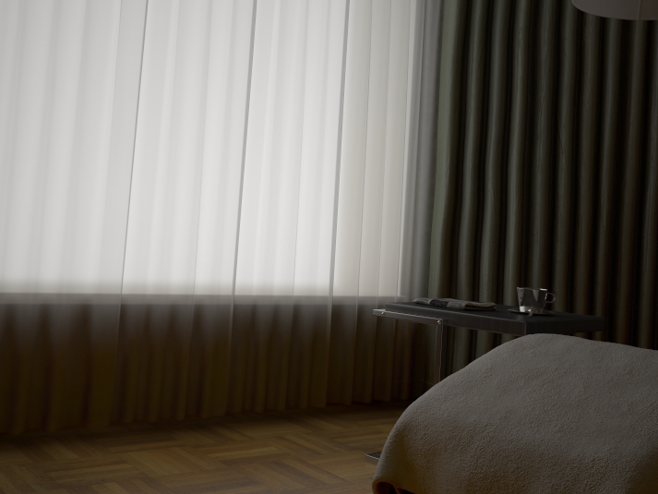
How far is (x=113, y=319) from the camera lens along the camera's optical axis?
275 cm

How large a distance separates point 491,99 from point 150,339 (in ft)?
5.85

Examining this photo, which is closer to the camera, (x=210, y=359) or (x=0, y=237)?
(x=0, y=237)

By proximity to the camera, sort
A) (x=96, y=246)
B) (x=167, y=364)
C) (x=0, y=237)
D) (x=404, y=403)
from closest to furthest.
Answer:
(x=0, y=237), (x=96, y=246), (x=167, y=364), (x=404, y=403)

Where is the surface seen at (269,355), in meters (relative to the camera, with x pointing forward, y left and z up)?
(3.18, 0.23, -0.42)

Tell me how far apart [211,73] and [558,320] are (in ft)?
4.88

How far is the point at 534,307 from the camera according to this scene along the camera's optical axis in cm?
263

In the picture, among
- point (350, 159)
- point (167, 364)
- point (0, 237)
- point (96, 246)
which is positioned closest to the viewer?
point (0, 237)

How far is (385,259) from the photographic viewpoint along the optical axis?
3.54 metres

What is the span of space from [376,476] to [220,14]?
6.13ft

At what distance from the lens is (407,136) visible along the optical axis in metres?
3.60

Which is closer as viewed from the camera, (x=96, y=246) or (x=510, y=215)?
(x=96, y=246)

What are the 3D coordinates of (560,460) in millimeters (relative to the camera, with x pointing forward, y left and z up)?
(1563, -427, -393)

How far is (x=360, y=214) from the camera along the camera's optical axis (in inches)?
133

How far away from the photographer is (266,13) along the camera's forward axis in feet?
10.1

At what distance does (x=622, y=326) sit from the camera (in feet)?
11.7

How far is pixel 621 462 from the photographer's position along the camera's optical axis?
58.6 inches

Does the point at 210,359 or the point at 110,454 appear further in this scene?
the point at 210,359

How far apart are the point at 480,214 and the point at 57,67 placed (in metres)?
1.91

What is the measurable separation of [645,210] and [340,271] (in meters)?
1.34

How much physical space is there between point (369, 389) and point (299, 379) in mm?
354

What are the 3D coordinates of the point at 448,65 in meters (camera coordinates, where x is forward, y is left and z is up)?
(3.58, -0.52, 0.80)

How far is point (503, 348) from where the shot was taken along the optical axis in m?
2.05
